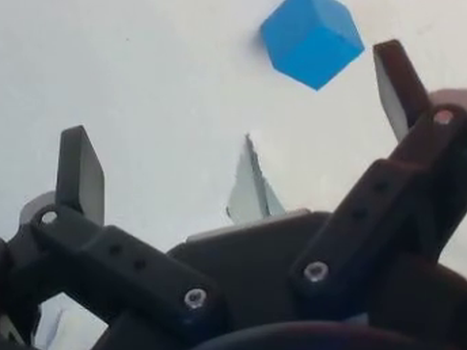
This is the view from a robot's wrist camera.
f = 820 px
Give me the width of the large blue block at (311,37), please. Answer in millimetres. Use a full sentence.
The large blue block at (311,37) is approximately 72 mm in width.
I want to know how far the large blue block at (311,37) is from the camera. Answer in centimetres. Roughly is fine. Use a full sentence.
The large blue block at (311,37) is at a depth of 60 cm.
